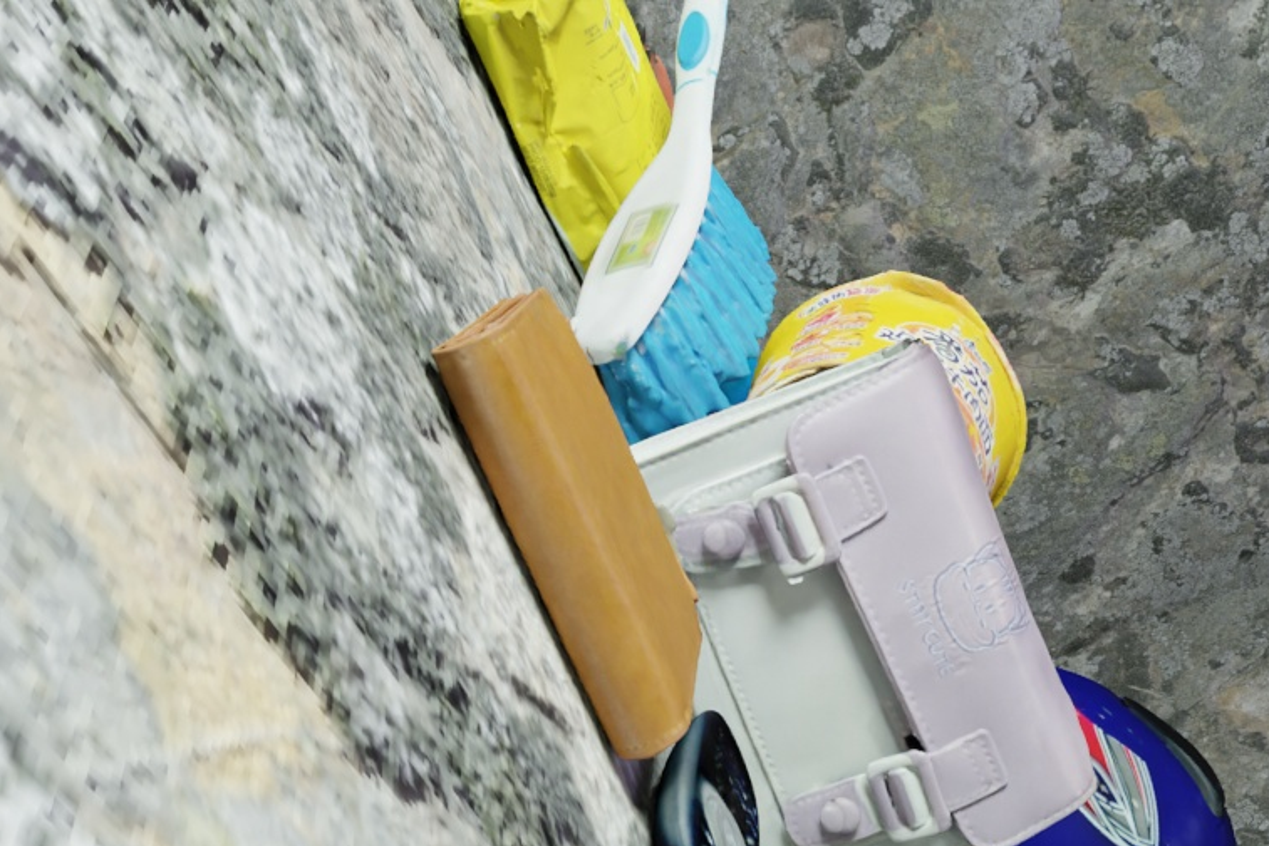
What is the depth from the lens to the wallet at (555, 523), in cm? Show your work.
Edges: (484, 312), (680, 740)
Real size across the line of sight ≈ 14.6 cm
Size in the image = √((680 - 484)² + (740 - 312)²) = 471 px
Focal length ≈ 1540 px
Distance = focal length · real size / size in the image = 1540 · 14.6 / 471 = 47.7 cm
